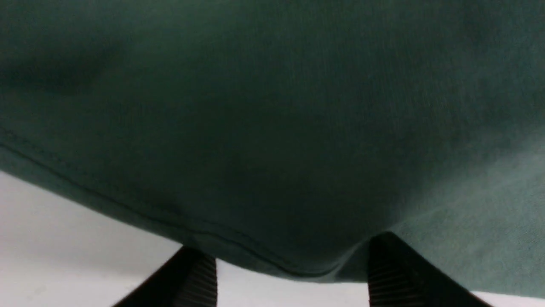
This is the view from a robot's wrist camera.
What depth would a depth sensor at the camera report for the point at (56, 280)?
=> 12.2 cm.
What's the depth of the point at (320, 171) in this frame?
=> 10.6 cm.
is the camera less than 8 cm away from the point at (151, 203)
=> No.
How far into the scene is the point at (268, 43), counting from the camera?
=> 9.5 cm.
